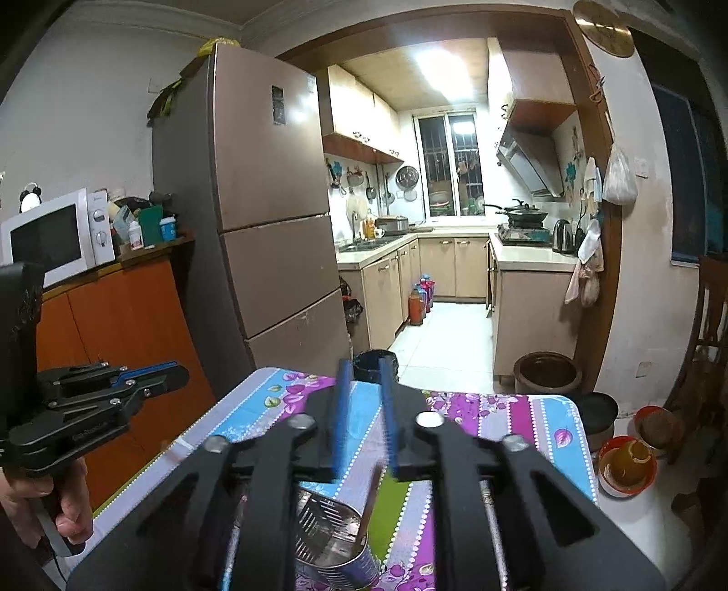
Input: Estimate, in the real 3D scene, the distance from the holder at column 327, row 537 to pixel column 200, row 383. It may not be in the frame, in which case answer "null".
Output: It comes to 0.881 m.
